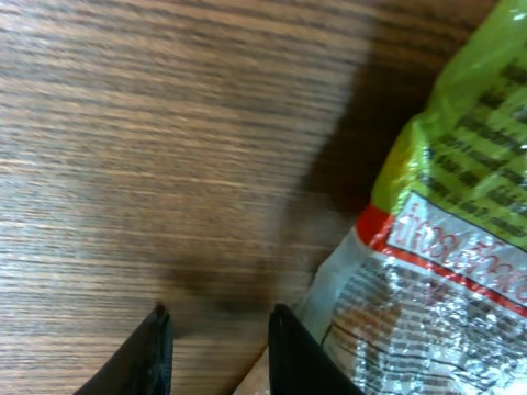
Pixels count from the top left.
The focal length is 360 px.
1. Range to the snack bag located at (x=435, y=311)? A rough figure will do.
Approx. 0.09 metres
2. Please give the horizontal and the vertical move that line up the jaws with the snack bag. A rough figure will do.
Right by 0.05 metres; up by 0.01 metres
